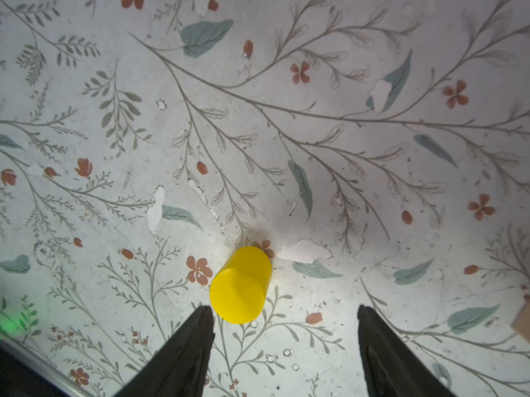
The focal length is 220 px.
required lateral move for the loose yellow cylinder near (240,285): left
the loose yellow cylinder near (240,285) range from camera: 115 mm
